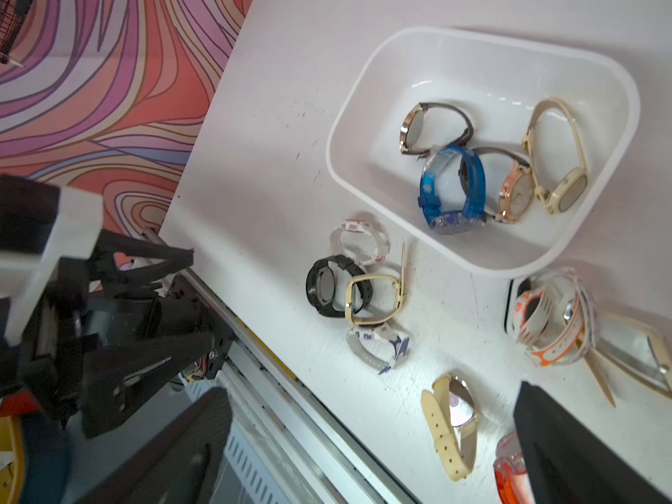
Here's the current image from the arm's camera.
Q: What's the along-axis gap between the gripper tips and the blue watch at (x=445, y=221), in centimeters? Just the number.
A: 19.0
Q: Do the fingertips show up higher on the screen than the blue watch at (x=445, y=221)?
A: no
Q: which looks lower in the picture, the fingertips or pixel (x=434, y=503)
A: pixel (x=434, y=503)
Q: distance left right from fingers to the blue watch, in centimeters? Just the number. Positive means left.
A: -5.6
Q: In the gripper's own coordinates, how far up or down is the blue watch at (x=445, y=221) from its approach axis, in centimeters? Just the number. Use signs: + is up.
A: -3.2
